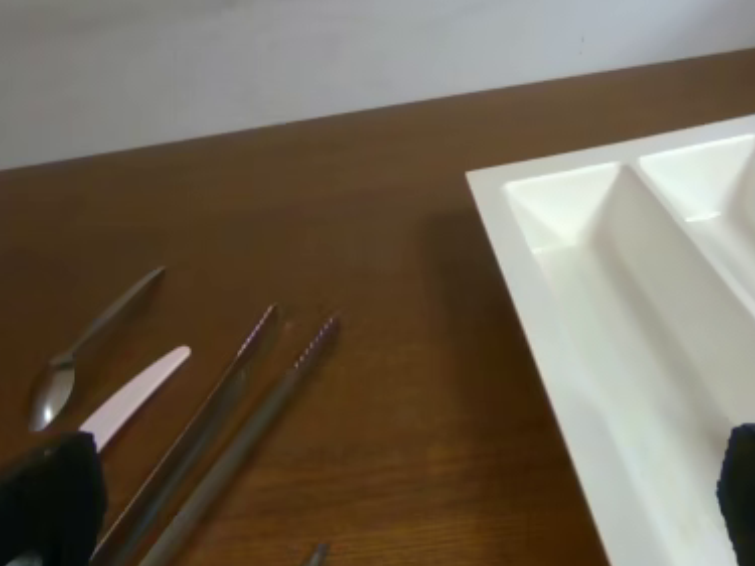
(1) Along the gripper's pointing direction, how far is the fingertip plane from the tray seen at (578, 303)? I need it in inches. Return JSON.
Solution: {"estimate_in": 9}
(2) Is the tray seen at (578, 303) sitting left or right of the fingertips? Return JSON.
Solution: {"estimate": "right"}
